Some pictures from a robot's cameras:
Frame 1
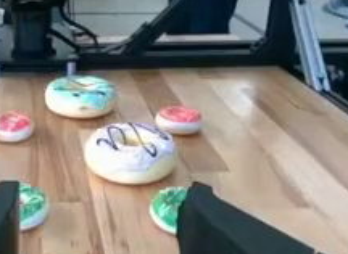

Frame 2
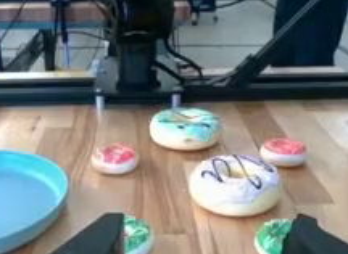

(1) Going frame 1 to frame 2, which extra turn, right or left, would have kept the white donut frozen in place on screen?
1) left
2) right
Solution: 2
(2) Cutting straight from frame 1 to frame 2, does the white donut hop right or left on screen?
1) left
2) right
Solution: 2
